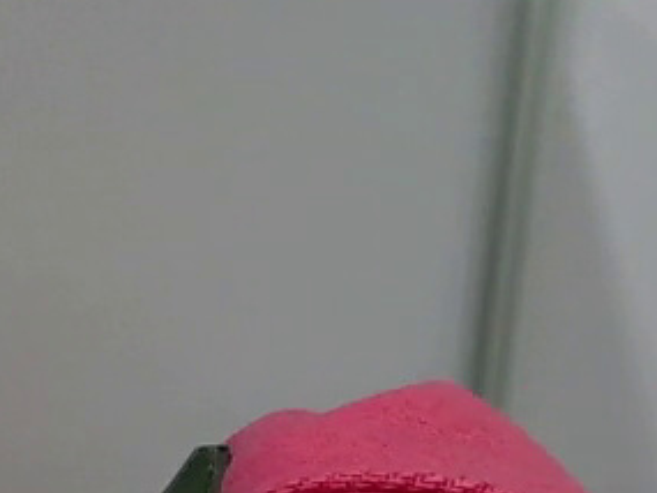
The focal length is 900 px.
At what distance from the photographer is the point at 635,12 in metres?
0.698

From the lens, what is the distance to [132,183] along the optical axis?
42.3 cm

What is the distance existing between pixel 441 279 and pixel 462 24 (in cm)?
18.9

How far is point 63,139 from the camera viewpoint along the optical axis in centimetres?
38.5

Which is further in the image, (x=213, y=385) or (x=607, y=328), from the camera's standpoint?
(x=607, y=328)

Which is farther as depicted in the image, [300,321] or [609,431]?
[609,431]

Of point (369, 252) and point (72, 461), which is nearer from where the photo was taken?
point (72, 461)

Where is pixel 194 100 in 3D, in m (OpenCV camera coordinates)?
(-0.067, -0.072, 0.456)

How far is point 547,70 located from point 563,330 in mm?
201

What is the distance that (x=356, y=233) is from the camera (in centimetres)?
60.3

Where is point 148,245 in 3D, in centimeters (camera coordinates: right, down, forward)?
(-8.8, 0.0, 43.6)

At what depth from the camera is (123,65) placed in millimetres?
412

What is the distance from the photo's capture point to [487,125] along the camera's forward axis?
0.738 m

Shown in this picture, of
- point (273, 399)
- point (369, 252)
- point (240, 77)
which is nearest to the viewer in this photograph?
point (240, 77)

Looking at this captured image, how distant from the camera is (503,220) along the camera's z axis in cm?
72.9

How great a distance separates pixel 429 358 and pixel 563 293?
11.6cm

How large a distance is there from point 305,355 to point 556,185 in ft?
0.899

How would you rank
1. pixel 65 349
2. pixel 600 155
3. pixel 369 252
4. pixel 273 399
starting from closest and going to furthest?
pixel 65 349 < pixel 273 399 < pixel 369 252 < pixel 600 155

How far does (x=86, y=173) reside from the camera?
0.398 m

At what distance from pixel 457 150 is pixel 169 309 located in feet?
1.074

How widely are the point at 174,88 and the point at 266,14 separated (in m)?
0.083

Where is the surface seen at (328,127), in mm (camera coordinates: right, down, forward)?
(-1, -71, 560)

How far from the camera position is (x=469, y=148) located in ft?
2.387
